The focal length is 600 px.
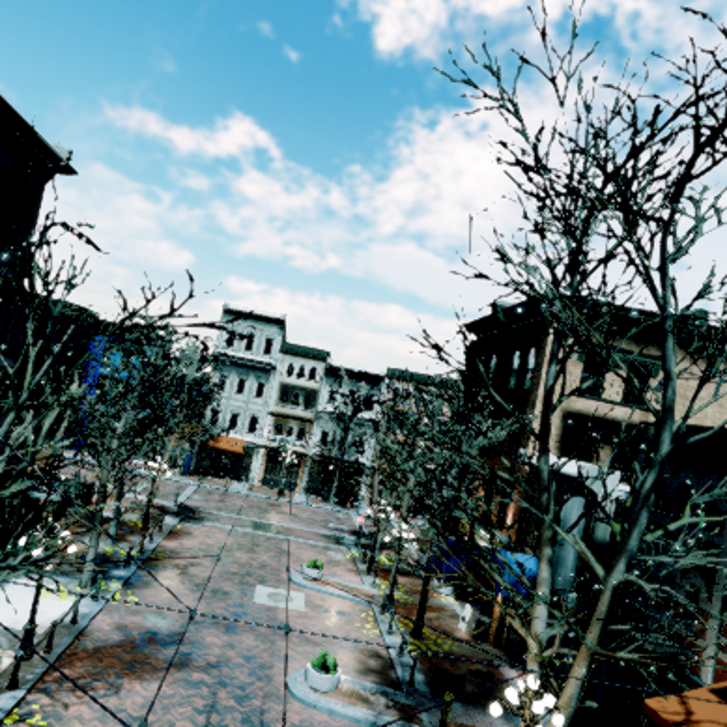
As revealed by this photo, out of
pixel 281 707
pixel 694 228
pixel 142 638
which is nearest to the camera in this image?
pixel 694 228

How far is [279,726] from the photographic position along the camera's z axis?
14.8 meters

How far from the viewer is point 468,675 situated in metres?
20.0

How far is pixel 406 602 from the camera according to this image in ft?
86.9

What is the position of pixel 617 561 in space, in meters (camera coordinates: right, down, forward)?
(4.84, 3.84, 11.59)

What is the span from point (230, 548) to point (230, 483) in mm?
18733

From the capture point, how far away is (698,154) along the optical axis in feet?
35.2

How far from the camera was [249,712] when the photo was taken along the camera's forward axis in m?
15.1

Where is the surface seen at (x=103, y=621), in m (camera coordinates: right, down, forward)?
(-8.32, 8.28, 18.51)

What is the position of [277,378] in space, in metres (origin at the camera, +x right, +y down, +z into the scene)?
(-7.39, 1.43, 50.23)

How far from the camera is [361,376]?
167 feet

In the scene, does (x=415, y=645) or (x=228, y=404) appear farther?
(x=228, y=404)

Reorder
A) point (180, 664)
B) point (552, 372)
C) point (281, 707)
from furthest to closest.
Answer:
point (180, 664)
point (281, 707)
point (552, 372)

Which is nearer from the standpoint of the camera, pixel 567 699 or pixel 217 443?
pixel 567 699

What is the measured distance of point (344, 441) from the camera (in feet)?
154

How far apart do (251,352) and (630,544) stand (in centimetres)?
4149

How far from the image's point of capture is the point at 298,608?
23262mm

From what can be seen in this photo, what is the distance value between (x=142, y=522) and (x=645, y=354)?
24179 millimetres

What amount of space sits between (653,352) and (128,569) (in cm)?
2271

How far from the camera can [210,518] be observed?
35.0 meters

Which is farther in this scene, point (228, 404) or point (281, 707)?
point (228, 404)

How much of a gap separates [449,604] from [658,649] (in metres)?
13.9

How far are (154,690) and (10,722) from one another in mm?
3490
